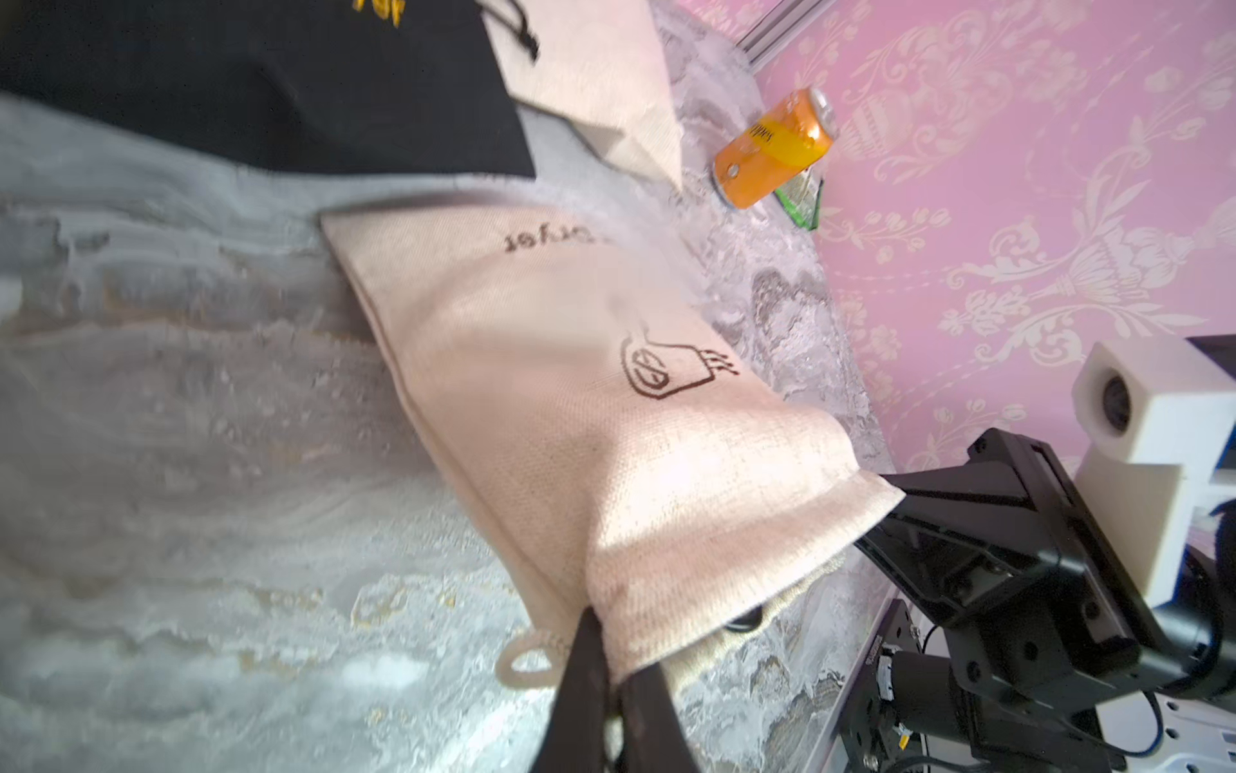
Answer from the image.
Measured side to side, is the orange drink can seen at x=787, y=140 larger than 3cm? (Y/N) Y
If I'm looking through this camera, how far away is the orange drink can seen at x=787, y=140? 41.5cm
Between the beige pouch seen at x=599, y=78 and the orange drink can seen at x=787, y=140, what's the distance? 21.7cm
